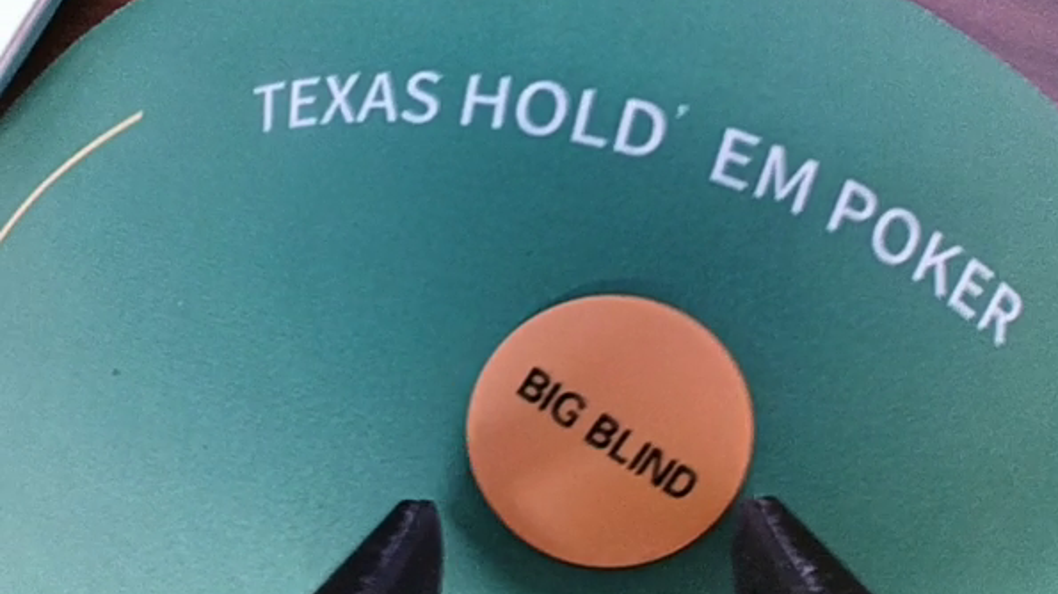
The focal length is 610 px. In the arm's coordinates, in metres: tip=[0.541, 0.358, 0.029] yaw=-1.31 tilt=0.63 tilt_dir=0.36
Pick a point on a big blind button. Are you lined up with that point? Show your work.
Big blind button: at (610, 429)
Spot straight below the gripper: (588, 529)
Error right in the picture ~ 0.004 m
Error up in the picture ~ 0.019 m
Picture right, in the arm's axes = (cos(yaw), sin(yaw)) = (cos(-1.31), sin(-1.31)) = (0.258, -0.966)
Picture up, in the arm's axes = (-sin(yaw), cos(yaw)) = (0.966, 0.258)
Move = error right * picture right + error up * picture up = 0.004 * (0.258, -0.966) + 0.019 * (0.966, 0.258) = (0.019, 0.001) m
Goal = tip + move = (0.541, 0.358) + (0.019, 0.001) = (0.560, 0.359) m
Length of the move = sqrt(0.019**2 + 0.001**2) = 0.019 m
Lined up (within 0.02 m)? 0.019 < 0.02, so yes
